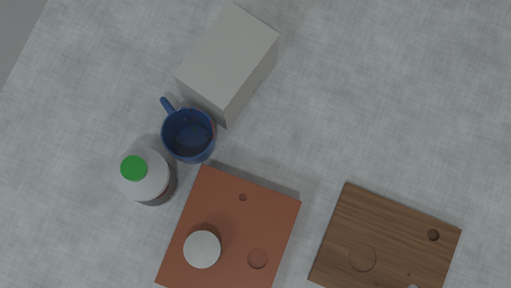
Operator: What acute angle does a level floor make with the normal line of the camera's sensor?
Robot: 79°.
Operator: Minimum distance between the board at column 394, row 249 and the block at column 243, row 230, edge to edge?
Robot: 45 millimetres.
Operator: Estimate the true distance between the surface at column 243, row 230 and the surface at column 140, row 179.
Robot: 158 millimetres.
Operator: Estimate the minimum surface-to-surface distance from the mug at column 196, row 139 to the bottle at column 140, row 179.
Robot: 9 millimetres.
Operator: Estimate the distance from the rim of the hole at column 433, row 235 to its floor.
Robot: 13 millimetres.
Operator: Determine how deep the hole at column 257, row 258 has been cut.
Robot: 7 millimetres.
